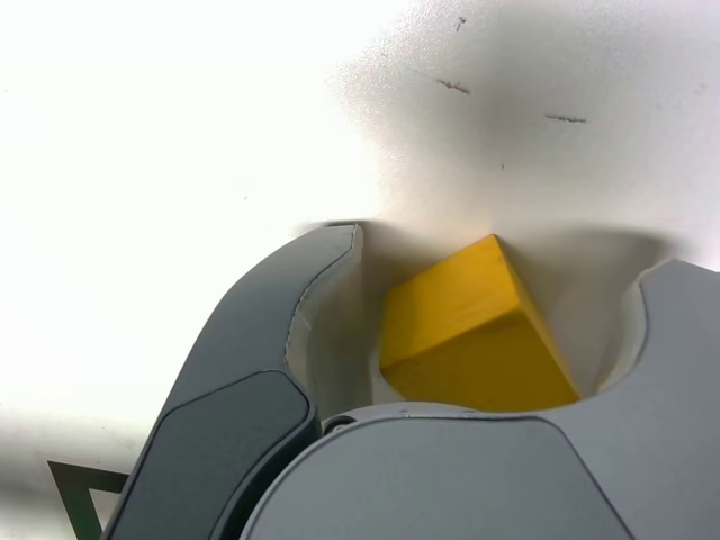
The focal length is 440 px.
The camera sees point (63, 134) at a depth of 5.3 in.
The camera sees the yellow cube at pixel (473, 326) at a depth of 4.3 in.
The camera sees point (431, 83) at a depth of 4.6 in.
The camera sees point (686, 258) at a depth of 5.1 in.
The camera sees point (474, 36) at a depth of 4.3 in.
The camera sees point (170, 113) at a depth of 5.0 in.
